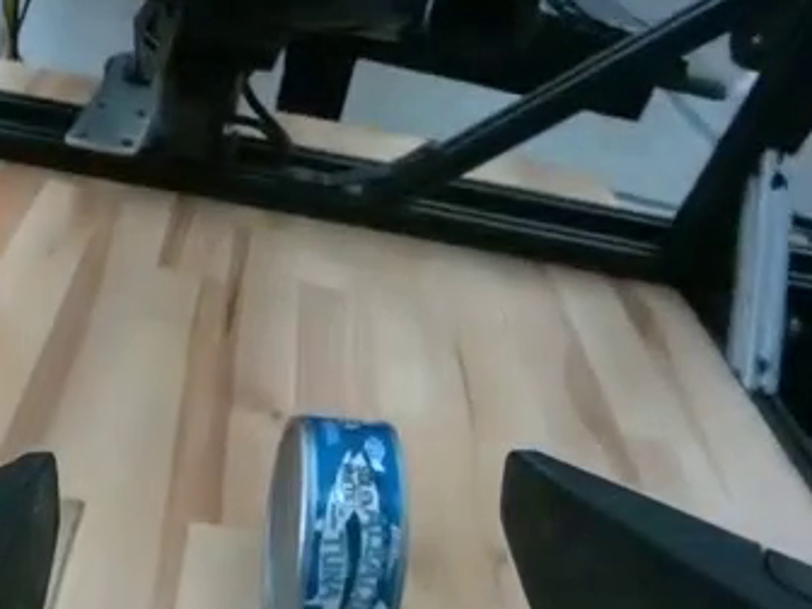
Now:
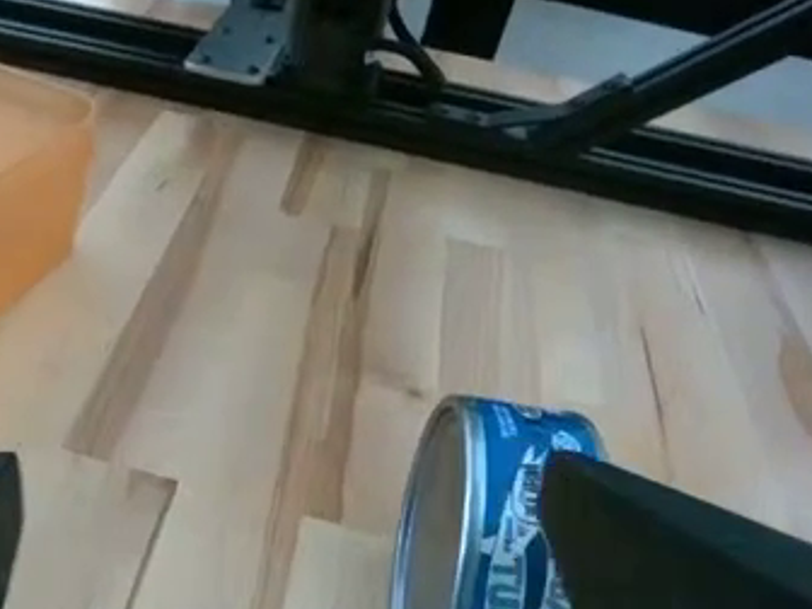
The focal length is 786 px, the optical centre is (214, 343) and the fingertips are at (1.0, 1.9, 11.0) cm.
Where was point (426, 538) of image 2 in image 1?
[282, 526]
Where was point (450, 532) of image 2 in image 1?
[294, 519]
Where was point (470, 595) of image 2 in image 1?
[308, 562]
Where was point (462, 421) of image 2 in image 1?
[300, 434]
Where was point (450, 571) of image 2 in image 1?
[295, 547]
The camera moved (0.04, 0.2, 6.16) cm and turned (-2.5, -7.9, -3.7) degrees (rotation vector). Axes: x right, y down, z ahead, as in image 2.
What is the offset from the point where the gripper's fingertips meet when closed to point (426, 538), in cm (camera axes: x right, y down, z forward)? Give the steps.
In image 1: (282, 526)
Lens distortion: small
Corrected for the turn = (282, 526) rotated by (2.5, 7.9, 3.7) degrees = (381, 501)
Parallax in x = 381 − 426 = -45 px
Pixels from centre = 381 − 214 = 167 px
Depth = (focal length × move right − pixels from centre × move ahead) ÷ parallax = (786 × 0.04 − 167 × 6.16) ÷ (-45) = (31.44 − 1028.72) ÷ (-45) = -997.28 ÷ (-45) = 22.2 cm
Right of the camera = (x − centre x) × depth ÷ focal length = (426 − 214) × 22.2 ÷ 786 = 6.0 cm
Down from the camera = (y − centre y) × depth ÷ focal length = (538 − 343) × 22.2 ÷ 786 = 5.5 cm
From the fingertips = (right, down, depth) − fingertips = (6.0, 5.5, 22.2) − (1.0, 1.9, 11.0) = (5.0, 3.6, 11.2) cm
Between the fingers? no
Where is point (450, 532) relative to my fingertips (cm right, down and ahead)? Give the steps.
In image 1: (294, 519)
Lens distortion: small
Corrected for the turn = (294, 519) rotated by (2.5, 7.9, 3.7) degrees = (394, 495)
Parallax in x = 394 − 450 = -56 px
Pixels from centre = 394 − 214 = 180 px
Depth = (focal length × move right − pixels from centre × move ahead) ÷ parallax = (786 × 0.04 − 180 × 6.16) ÷ (-56) = (31.44 − 1108.8) ÷ (-56) = -1077.36 ÷ (-56) = 19.2 cm
Right of the camera = (x − centre x) × depth ÷ focal length = (450 − 214) × 19.2 ÷ 786 = 5.8 cm
Down from the camera = (y − centre y) × depth ÷ focal length = (532 − 343) × 19.2 ÷ 786 = 4.6 cm
From the fingertips = (right, down, depth) − fingertips = (5.8, 4.6, 19.2) − (1.0, 1.9, 11.0) = (4.8, 2.7, 8.2) cm
Between the fingers? no
